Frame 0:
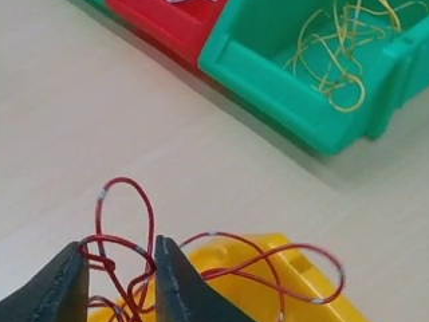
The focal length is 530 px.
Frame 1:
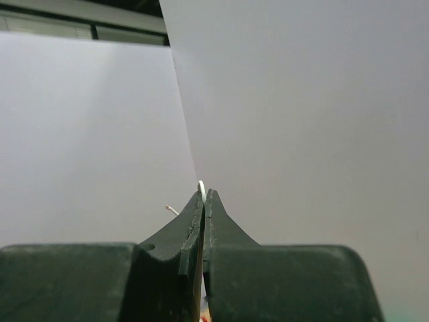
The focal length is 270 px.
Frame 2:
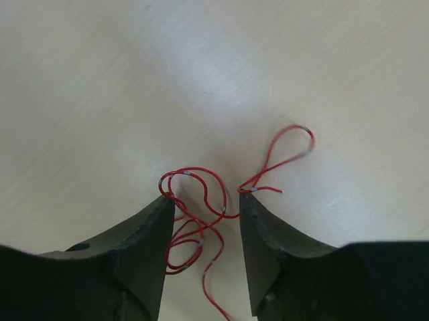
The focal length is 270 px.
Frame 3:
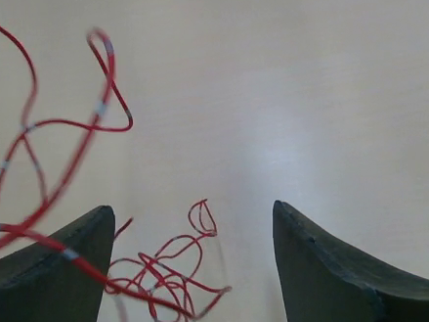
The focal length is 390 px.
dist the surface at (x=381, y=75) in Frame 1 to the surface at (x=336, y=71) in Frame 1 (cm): 8.7
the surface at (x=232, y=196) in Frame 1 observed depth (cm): 89.5
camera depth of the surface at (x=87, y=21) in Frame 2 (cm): 15.2
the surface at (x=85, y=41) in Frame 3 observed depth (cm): 37.3
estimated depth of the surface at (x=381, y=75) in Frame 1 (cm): 51.5
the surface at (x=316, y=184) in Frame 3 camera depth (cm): 28.8
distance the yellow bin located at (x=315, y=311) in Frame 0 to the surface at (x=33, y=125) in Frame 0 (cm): 25.9
